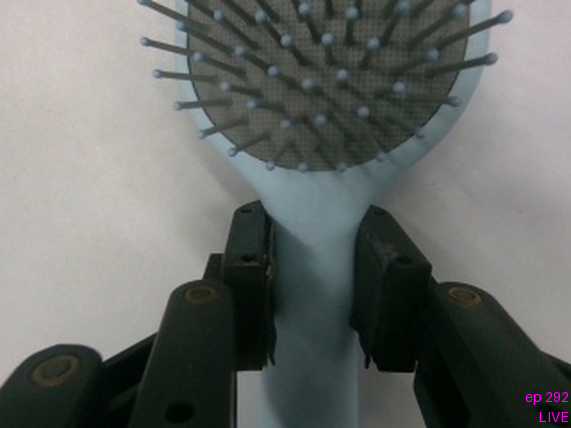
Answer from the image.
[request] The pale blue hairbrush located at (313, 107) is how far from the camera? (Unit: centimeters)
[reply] 7.7
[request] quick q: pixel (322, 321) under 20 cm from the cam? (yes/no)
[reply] yes
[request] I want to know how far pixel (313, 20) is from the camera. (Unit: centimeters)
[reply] 7.2
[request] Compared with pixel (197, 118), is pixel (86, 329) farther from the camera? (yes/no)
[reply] yes
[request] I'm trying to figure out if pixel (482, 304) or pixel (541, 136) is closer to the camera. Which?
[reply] pixel (482, 304)
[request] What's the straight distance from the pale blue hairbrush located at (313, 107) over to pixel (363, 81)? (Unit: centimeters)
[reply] 1.1
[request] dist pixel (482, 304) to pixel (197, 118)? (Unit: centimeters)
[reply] 6.4
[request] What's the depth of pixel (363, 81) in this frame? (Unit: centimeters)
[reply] 7.5
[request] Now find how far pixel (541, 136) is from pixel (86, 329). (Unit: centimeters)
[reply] 13.9
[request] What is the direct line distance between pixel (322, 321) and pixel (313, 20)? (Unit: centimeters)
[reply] 6.2
